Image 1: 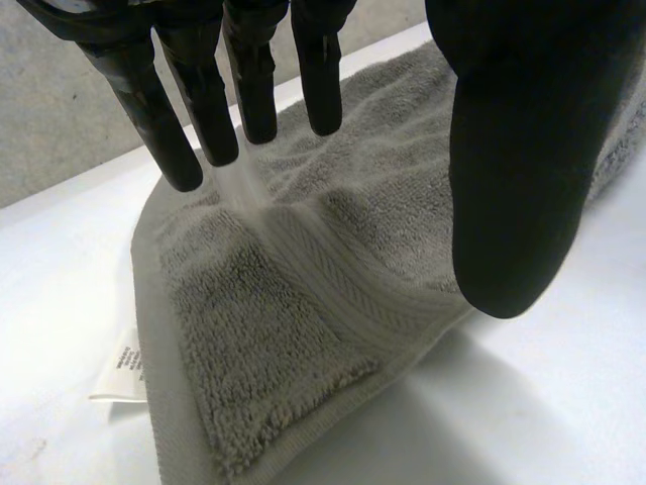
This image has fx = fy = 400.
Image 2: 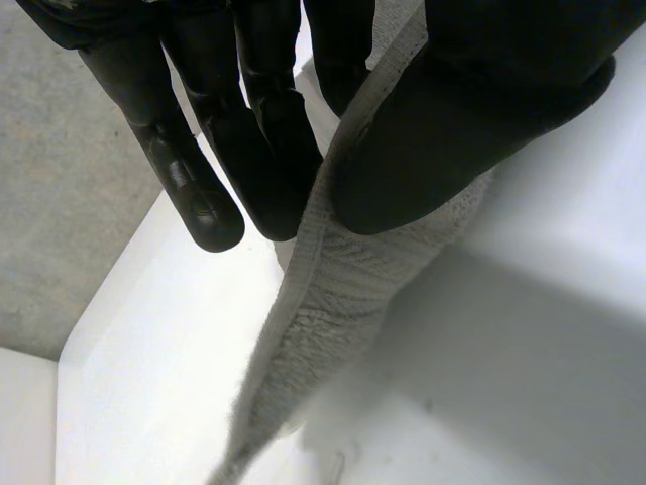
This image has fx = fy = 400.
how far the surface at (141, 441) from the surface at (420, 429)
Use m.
About 0.272 m.
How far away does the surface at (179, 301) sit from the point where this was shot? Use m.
It's roughly 0.406 m from the lens.
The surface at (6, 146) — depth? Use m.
Maybe 0.532 m.
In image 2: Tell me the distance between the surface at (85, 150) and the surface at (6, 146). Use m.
The distance is about 0.092 m.
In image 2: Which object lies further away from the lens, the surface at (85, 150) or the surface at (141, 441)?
That would be the surface at (85, 150).
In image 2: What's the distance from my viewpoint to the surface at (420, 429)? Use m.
Approximately 0.171 m.
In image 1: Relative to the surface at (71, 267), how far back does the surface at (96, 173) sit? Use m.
About 0.249 m further away.
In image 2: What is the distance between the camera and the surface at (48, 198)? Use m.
I'd say 0.573 m.
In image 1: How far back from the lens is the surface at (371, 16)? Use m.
Looks like 0.748 m.
